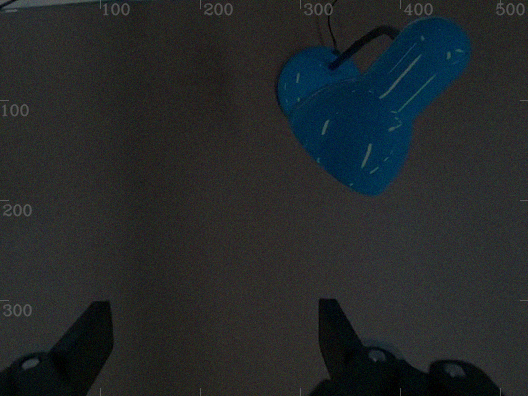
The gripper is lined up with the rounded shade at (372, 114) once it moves 10.8 cm right and 9.0 cm up.
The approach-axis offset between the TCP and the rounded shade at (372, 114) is 11.7 cm.
